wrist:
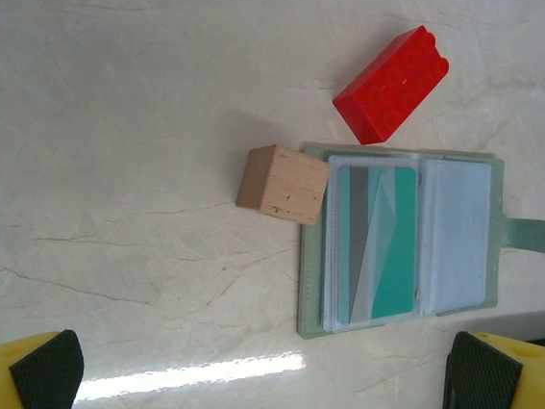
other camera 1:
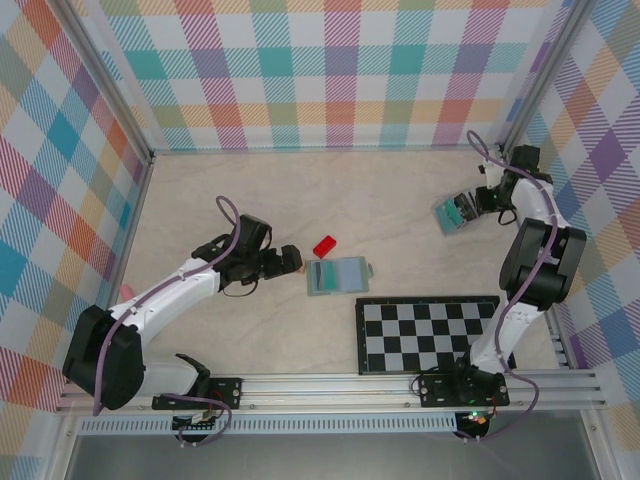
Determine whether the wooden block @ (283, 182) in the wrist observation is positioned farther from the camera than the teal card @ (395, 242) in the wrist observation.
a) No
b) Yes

a)

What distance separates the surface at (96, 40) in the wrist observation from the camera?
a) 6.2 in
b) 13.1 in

a)

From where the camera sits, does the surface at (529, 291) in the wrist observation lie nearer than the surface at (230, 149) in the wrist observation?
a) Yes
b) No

b)

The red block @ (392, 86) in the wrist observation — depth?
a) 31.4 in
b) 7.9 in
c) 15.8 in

b)

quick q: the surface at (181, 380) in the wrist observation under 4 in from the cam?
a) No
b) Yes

a)

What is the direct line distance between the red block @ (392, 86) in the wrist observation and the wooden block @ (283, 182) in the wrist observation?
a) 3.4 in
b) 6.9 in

a)

